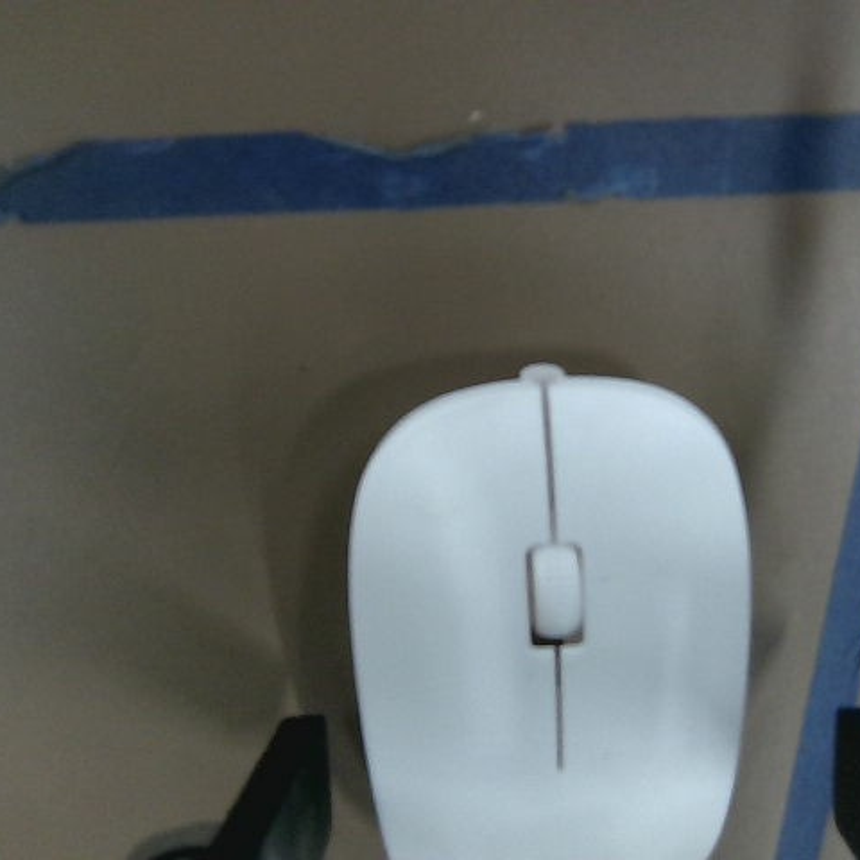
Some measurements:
**Question:** What distance is the mouse from the robot's fingertips?
**Answer:** 0.060 m

